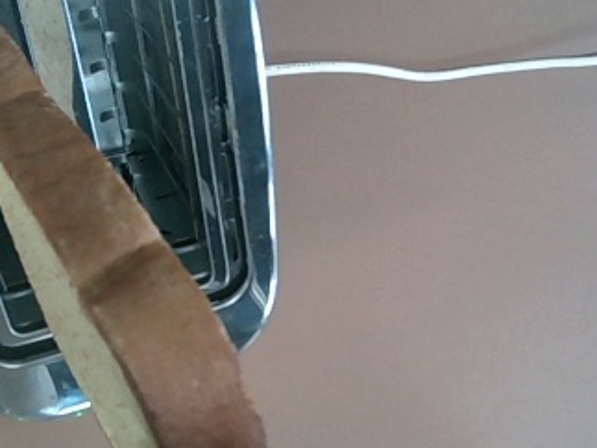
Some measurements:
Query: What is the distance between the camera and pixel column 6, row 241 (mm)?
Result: 276
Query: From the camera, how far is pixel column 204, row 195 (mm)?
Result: 308
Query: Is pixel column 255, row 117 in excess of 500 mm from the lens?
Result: No.
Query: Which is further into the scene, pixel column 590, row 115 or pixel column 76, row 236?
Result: pixel column 590, row 115
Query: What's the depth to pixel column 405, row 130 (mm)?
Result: 541
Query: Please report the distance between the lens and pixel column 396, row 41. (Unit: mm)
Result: 504
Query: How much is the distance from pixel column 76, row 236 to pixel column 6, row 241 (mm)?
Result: 163
